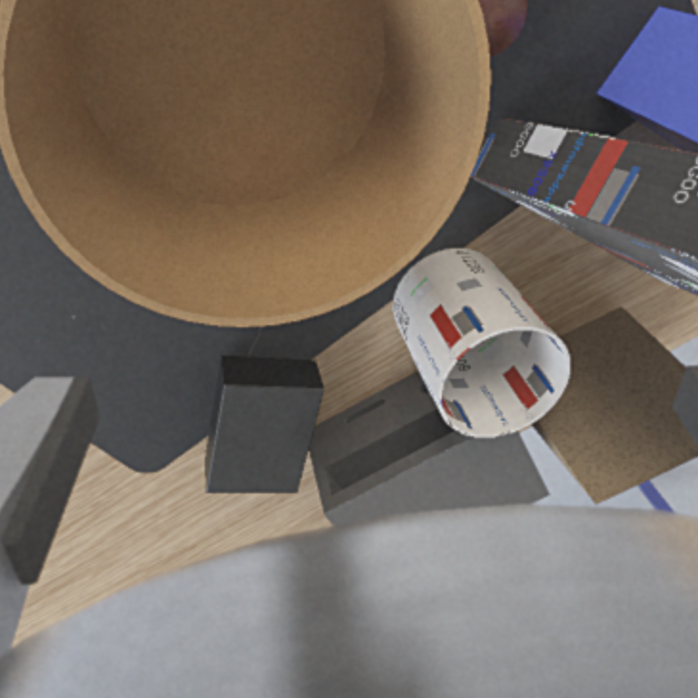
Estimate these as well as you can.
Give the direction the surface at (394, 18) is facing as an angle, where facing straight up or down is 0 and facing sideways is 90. around 81 deg
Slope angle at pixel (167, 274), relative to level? around 85 deg
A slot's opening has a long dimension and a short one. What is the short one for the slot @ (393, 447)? around 22 millimeters
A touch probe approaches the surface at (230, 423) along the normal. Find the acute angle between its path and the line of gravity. around 1 deg
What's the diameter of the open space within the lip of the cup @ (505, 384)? around 66 millimeters
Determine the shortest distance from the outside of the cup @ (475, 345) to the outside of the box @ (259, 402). around 53 millimeters
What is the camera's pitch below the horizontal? around 52 deg
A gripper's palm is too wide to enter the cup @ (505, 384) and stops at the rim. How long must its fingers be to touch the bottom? around 80 millimeters
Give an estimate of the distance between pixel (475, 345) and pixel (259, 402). around 135 millimeters
